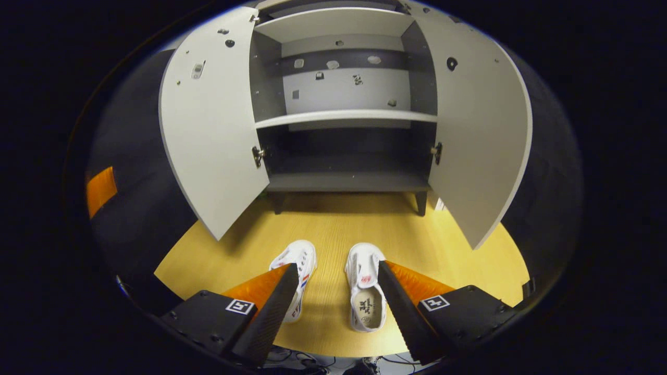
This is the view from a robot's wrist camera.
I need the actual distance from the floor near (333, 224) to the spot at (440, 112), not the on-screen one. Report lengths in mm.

438 millimeters.

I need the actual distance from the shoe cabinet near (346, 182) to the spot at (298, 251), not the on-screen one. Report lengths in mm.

228 millimeters.

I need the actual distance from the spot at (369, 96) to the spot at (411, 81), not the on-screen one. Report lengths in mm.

184 millimeters.

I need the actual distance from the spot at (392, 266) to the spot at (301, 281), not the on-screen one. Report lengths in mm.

210 millimeters.

